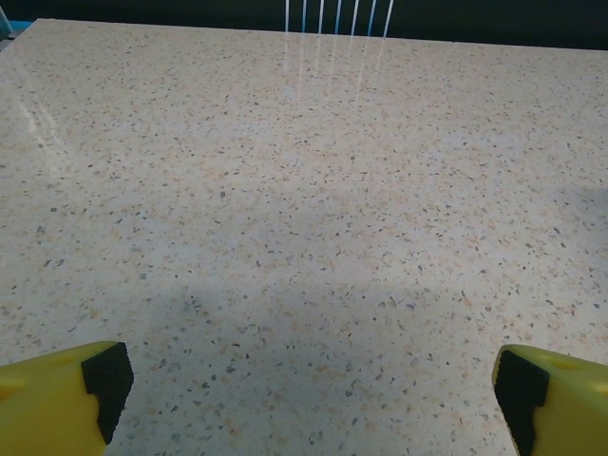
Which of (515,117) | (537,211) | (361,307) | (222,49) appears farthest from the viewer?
(222,49)

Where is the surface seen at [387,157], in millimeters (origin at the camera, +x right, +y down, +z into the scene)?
(60, -51, 267)

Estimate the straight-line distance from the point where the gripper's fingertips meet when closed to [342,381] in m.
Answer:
0.081

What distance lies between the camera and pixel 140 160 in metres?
0.250

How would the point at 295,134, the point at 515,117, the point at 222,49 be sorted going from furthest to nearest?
the point at 222,49 > the point at 515,117 > the point at 295,134

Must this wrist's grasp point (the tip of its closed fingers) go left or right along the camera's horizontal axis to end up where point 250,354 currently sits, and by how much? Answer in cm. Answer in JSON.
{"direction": "left", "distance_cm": 2.6}

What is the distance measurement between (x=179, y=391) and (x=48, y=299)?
0.275 ft

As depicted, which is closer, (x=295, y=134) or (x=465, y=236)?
(x=465, y=236)

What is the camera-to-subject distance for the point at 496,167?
0.875 ft

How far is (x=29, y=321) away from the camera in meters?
0.174

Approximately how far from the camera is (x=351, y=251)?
21.1 centimetres

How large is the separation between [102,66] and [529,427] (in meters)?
0.383

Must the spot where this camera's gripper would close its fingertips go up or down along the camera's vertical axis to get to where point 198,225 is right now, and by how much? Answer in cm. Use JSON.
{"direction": "up", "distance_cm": 3.5}

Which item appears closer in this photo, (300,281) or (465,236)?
(300,281)

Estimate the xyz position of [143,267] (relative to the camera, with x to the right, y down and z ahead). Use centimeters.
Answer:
(-8.5, 2.1, 19.6)

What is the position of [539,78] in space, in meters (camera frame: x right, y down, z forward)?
(0.232, -0.147, 0.360)

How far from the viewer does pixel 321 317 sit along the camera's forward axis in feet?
0.602

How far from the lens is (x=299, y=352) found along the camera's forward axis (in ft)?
0.563

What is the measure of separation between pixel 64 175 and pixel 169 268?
0.108 m

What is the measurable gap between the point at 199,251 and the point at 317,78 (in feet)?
0.683

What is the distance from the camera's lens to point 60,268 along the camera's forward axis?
0.632 feet

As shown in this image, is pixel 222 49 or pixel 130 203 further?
pixel 222 49

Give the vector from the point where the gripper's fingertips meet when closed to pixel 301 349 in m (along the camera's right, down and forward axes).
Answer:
(-0.002, 0.023, 0.080)

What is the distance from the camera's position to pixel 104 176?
0.238m

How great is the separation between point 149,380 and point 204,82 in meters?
0.250

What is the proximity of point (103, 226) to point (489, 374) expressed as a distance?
0.713 feet

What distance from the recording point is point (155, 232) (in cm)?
21.1
